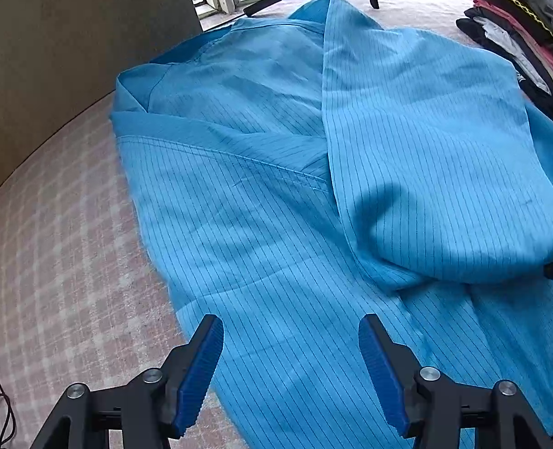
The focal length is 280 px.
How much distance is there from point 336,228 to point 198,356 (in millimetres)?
130

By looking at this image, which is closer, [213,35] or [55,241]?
[55,241]

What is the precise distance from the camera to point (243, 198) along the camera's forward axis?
0.206 metres

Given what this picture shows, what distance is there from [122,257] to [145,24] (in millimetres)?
362

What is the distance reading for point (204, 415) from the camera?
16.3cm

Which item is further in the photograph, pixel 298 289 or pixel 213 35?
pixel 213 35

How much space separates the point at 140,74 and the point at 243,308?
347 mm

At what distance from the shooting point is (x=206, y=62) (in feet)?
1.024

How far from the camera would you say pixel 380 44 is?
0.260 m

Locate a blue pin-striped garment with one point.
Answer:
(249, 209)

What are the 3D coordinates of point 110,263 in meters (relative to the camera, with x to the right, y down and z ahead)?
(-0.161, 0.035, 0.234)

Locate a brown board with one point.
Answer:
[45, 50]

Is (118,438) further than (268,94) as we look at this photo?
No

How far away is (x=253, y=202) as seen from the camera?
0.204m

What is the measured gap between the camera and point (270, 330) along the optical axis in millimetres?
163

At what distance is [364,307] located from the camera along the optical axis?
16.1 centimetres

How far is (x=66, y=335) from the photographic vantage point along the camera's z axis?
0.692 feet

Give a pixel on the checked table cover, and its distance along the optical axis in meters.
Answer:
(67, 278), 0.237 meters

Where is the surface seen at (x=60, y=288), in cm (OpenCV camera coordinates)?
(-23.8, 6.4, 23.4)

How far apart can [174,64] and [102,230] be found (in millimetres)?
240
